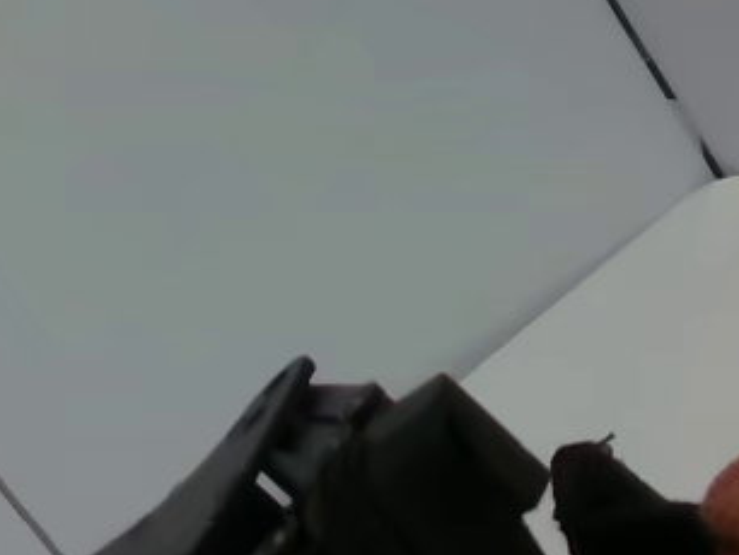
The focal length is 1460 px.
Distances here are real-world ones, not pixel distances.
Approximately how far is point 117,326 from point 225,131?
0.390 ft

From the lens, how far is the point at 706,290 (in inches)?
30.15

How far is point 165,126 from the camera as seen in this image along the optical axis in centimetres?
75.8

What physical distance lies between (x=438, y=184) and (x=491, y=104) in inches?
2.14

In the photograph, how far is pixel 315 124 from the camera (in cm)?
79.0

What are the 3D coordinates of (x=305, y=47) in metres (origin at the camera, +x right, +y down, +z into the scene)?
(-0.034, -0.124, 0.780)

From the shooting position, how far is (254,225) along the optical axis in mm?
787

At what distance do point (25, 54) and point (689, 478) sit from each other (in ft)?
1.227

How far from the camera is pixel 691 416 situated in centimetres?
67.4

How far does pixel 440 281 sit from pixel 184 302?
0.150 metres

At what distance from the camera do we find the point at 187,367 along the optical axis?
0.787 meters

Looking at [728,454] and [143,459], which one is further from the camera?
[143,459]

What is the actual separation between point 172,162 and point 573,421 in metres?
0.242

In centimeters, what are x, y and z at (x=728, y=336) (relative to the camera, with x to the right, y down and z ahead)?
(16.8, 2.7, 71.6)

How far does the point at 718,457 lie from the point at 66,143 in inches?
13.70

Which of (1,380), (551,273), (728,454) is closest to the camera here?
(728,454)

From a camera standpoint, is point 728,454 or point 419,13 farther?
point 419,13

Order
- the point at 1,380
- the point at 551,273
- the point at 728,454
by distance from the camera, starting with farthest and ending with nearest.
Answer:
1. the point at 551,273
2. the point at 1,380
3. the point at 728,454

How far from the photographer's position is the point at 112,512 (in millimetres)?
786

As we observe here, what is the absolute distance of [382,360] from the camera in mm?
830

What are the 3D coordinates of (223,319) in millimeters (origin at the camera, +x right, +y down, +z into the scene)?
(-79, 23, 790)

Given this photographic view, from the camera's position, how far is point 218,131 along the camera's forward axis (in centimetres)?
77.0
